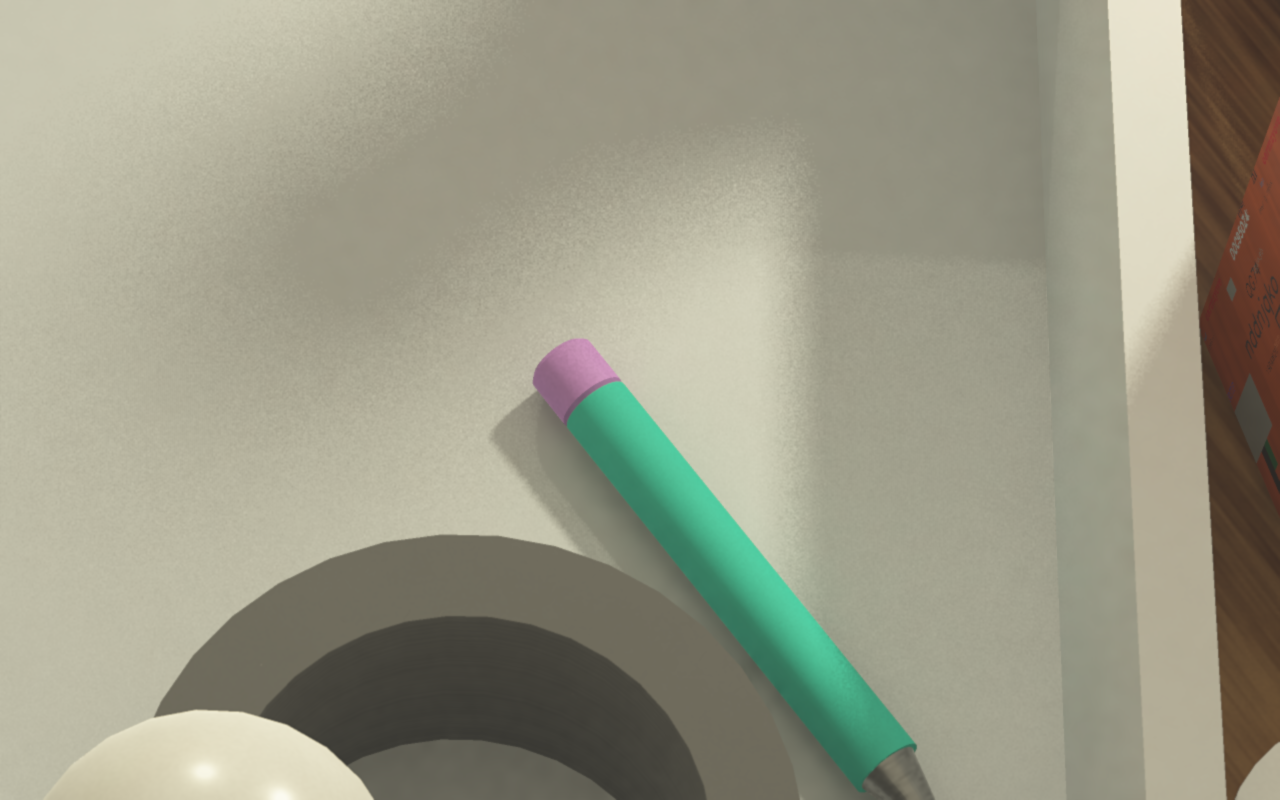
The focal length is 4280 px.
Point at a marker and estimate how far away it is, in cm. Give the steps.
Pixel: (731, 573)
Endpoints: (708, 602), (764, 557)
Size in the image = √((764 - 708)² + (602 - 557)²) = 72 px
Physical size ≈ 1.2 cm
Distance = focal length · physical size / size in the image = 4280 · 1.2 / 72 = 71.3 cm
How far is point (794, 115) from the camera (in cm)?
77.8
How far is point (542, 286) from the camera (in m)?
0.757
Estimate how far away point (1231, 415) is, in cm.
75.7
